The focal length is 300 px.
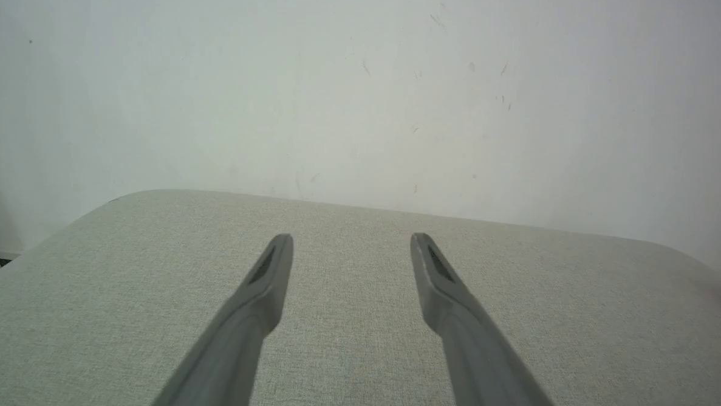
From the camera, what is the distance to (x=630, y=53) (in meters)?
0.551

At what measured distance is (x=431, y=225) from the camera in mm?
479

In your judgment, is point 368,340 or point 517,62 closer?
point 368,340

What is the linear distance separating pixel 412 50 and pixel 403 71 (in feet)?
0.133

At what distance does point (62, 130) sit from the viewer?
61.1 cm

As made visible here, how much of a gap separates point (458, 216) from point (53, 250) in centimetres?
69.9

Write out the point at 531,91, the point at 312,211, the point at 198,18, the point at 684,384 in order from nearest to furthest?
the point at 684,384
the point at 312,211
the point at 198,18
the point at 531,91

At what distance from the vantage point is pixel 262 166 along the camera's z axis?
65.1 centimetres

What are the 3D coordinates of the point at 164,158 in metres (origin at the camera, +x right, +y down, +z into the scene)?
(-0.420, -0.095, 0.642)

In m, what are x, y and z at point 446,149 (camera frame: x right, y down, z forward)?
(0.183, -0.113, 0.637)

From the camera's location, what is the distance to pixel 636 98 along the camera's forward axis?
1.928 feet

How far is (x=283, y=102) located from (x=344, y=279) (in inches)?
16.23

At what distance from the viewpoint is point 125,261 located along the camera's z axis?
324mm

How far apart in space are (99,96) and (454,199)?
0.771m

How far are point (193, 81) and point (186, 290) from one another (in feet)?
1.491

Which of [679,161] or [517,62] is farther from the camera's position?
[679,161]

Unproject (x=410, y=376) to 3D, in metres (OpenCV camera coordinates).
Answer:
(0.039, 0.137, 0.237)

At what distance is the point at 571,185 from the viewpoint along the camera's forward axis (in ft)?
2.218

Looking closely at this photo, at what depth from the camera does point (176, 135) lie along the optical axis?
0.620 meters

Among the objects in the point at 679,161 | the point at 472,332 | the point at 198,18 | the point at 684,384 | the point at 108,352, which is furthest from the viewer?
the point at 679,161

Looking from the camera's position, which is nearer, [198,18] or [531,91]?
[198,18]

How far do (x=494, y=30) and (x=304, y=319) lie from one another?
57.9 cm

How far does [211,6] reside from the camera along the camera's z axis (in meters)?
0.519
